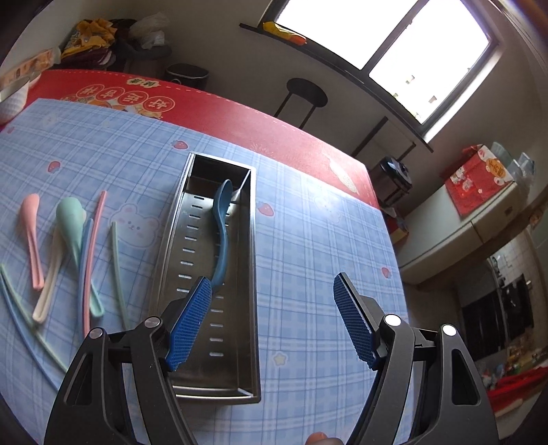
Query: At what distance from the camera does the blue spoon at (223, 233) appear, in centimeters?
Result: From where the picture was taken, the blue spoon at (223, 233) is about 24.9cm away.
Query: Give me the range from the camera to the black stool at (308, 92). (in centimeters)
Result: The estimated depth of the black stool at (308, 92) from the camera is 96.8cm.
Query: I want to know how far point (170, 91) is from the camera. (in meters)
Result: Point (170, 91) appears at a camera distance of 0.395m.
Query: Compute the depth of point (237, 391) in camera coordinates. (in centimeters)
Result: Looking through the camera, point (237, 391) is about 15.9cm away.
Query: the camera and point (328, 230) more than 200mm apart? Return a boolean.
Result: True
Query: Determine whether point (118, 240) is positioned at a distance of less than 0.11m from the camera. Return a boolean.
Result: False
